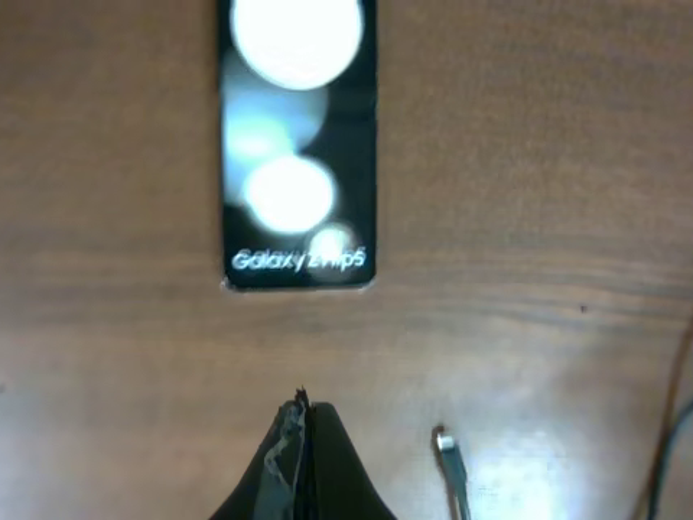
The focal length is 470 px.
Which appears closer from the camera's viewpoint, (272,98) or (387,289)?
(272,98)

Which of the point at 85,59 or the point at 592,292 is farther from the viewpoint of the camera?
the point at 592,292

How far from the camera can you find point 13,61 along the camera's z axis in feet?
0.63

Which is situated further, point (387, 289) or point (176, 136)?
point (387, 289)

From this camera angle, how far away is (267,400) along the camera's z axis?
0.22 metres

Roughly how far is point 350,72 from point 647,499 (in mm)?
279

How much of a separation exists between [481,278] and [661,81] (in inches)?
5.46

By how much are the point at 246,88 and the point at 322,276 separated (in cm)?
9.1

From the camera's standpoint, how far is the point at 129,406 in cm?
21.2

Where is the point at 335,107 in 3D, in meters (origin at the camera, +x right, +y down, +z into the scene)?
(-0.005, -0.070, 0.214)

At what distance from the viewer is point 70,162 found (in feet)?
0.65

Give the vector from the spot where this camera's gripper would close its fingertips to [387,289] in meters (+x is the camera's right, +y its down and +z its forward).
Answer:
(0.027, -0.020, 0.135)

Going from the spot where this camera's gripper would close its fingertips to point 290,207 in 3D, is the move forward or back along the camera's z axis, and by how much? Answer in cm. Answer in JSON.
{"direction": "forward", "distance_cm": 11.9}

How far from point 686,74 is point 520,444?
0.690ft

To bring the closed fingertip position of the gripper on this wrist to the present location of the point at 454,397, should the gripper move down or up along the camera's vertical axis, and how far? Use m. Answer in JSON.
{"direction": "down", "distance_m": 0.036}

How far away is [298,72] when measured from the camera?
0.21 meters

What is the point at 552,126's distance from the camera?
0.24 meters

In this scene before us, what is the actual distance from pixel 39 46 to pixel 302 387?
0.19 m

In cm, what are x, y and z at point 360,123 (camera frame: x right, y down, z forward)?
(0.6, -6.3, 21.7)

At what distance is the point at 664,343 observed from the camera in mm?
262

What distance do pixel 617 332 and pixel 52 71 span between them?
303 millimetres

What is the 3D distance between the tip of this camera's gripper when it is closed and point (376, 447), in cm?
15.5

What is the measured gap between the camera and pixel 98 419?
21.0 cm

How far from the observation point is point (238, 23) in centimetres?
20.2

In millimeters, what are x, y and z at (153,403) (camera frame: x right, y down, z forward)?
(-91, 67, 214)
